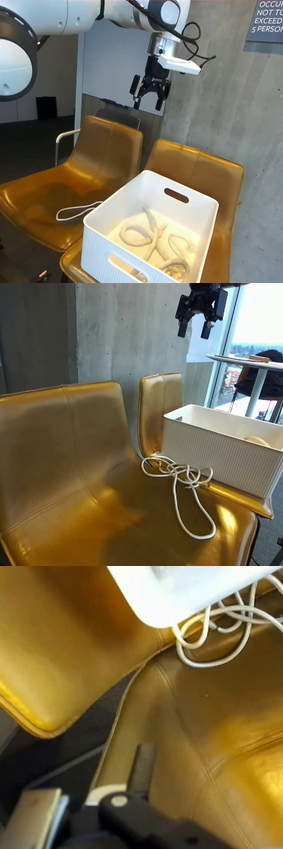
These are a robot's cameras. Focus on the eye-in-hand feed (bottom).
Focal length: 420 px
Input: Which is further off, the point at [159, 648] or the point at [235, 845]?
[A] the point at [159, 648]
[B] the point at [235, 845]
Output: [B] the point at [235, 845]
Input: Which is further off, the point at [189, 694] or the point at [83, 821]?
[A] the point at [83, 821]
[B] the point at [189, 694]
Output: [B] the point at [189, 694]
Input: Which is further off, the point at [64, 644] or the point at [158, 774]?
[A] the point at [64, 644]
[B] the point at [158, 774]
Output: [B] the point at [158, 774]
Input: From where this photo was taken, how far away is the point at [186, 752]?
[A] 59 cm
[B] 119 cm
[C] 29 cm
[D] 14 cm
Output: [A] 59 cm
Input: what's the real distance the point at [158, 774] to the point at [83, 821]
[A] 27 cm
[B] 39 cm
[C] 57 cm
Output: [B] 39 cm
